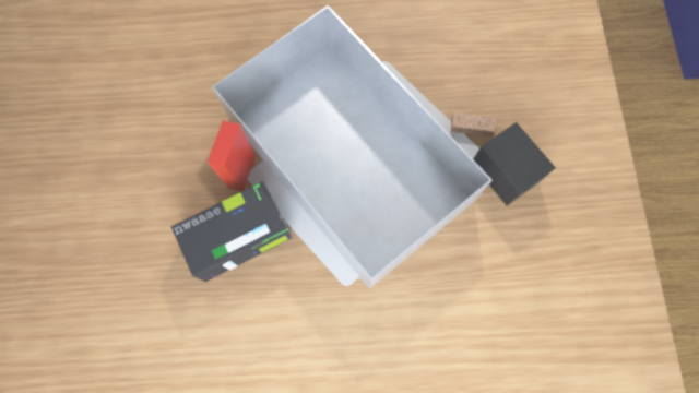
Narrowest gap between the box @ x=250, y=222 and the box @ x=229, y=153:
2.4 centimetres
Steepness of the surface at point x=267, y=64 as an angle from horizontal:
90°
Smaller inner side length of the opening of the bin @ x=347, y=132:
21.5 centimetres
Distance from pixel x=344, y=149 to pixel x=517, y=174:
27.4 centimetres
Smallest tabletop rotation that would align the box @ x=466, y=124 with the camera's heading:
80°
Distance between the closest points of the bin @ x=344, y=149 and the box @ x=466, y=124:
5.0 centimetres
